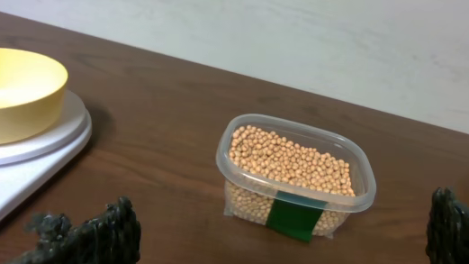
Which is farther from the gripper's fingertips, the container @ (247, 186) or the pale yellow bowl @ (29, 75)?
the pale yellow bowl
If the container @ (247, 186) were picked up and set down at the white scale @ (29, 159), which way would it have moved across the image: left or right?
left
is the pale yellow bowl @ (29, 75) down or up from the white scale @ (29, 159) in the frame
up
